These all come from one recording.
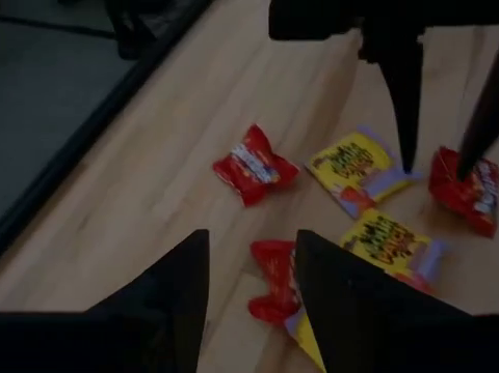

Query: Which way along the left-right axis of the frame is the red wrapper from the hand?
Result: right
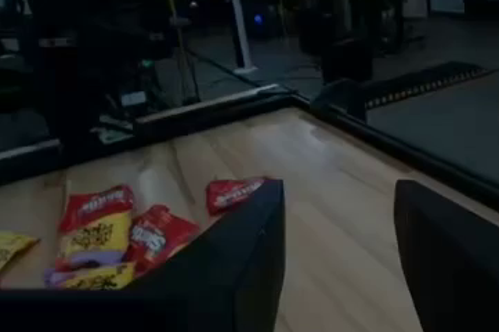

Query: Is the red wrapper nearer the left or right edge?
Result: left
